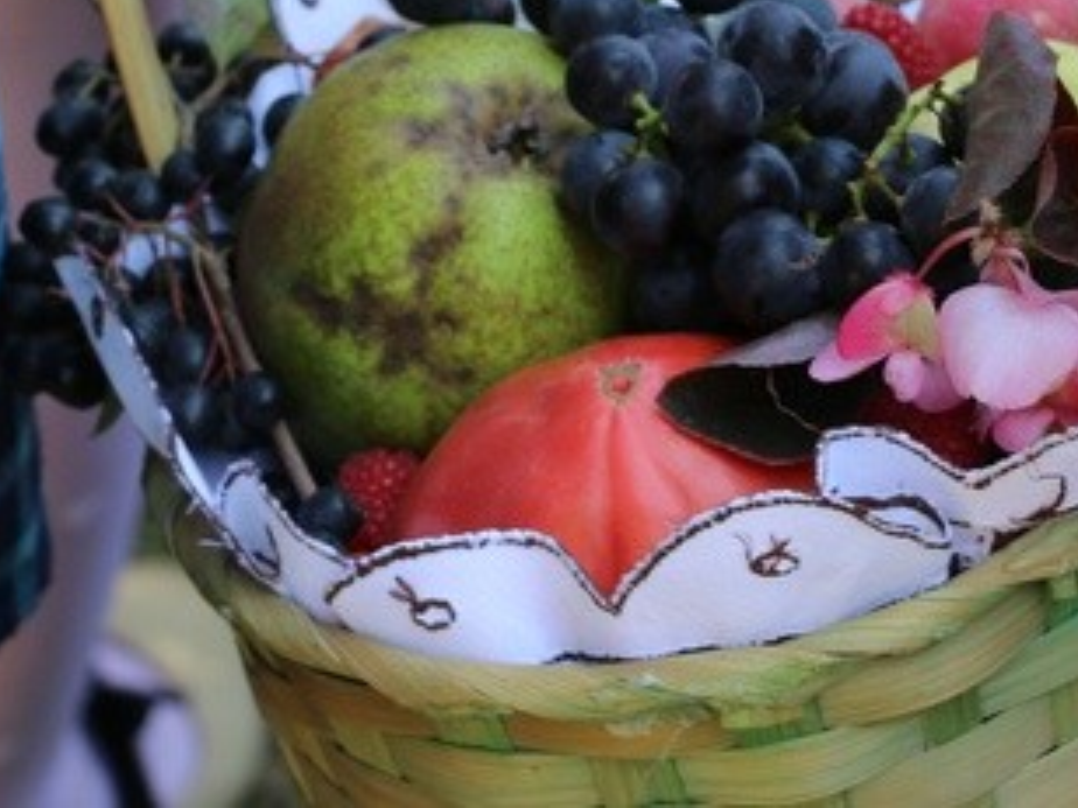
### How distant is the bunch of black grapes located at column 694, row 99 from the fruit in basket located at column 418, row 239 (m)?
0.071 metres

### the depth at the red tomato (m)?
0.984 metres

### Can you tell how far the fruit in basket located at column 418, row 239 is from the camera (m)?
1.039 metres

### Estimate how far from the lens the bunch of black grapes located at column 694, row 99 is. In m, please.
1.015 metres

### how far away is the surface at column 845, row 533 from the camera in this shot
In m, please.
0.939 metres

